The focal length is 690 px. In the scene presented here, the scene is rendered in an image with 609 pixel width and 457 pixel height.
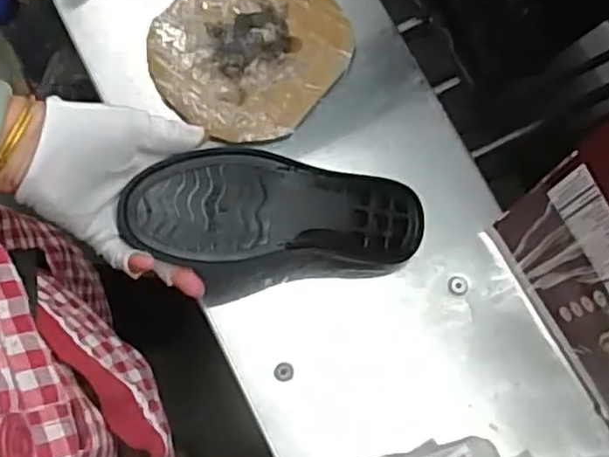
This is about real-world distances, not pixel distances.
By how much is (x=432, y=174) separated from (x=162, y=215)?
0.238 metres

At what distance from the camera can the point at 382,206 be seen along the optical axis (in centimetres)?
50.9

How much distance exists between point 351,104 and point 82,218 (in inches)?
10.33

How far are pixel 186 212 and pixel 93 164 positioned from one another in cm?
6.8

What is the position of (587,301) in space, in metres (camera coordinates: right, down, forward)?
(0.184, 0.050, 0.471)

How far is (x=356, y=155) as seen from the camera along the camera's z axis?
0.591m

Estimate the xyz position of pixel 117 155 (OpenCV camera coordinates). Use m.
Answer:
(-0.117, -0.045, 0.425)

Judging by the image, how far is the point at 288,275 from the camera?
539 mm

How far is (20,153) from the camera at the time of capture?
1.323 feet

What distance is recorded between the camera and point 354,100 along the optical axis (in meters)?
0.596

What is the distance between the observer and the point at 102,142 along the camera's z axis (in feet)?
1.374

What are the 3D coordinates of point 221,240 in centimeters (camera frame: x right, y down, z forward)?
(-5.7, 0.9, 46.1)

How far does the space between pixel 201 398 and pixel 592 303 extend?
922 millimetres

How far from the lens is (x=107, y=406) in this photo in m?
0.401

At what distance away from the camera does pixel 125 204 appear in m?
0.438

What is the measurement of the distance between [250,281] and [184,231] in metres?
0.100

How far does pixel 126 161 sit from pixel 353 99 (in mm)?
234

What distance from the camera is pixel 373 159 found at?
0.589 metres
